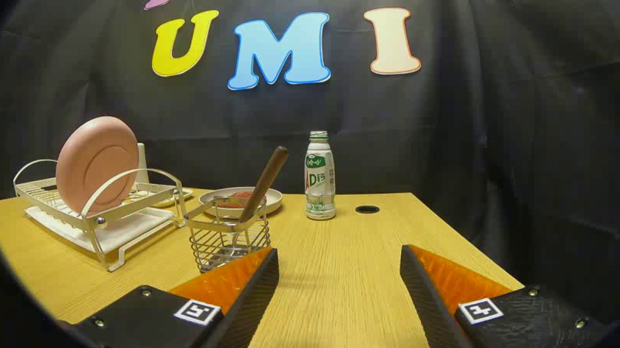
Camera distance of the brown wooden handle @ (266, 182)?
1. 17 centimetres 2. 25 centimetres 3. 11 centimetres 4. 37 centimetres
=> 2.
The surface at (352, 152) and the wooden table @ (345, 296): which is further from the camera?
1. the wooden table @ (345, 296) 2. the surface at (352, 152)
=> 2.
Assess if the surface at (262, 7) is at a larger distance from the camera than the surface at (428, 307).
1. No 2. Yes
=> 2.
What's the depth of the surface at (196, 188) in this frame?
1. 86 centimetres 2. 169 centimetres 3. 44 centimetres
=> 1.
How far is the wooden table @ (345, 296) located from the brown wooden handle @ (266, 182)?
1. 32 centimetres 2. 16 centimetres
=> 2.
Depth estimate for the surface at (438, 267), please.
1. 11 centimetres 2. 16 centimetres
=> 1.
